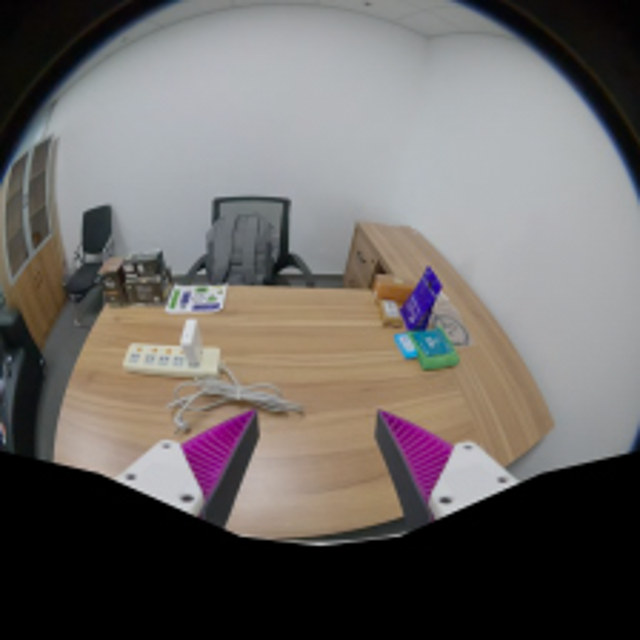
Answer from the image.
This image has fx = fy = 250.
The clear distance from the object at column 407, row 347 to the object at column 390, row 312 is 52 mm.
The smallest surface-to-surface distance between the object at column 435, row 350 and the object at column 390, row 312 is 53 mm.
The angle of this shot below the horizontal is 42 deg.
